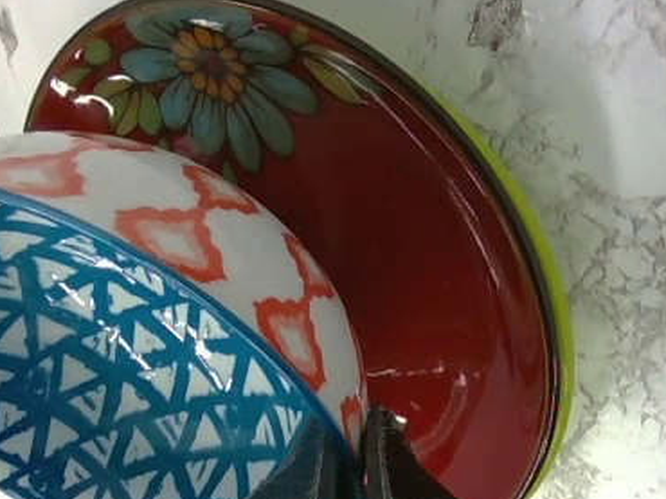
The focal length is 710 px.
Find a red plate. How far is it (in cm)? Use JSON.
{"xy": [242, 81], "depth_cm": 15.6}
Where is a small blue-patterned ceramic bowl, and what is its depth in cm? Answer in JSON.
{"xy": [76, 373], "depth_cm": 17.8}
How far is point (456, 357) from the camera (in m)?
0.163
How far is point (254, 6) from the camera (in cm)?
13.4
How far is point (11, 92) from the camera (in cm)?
22.8
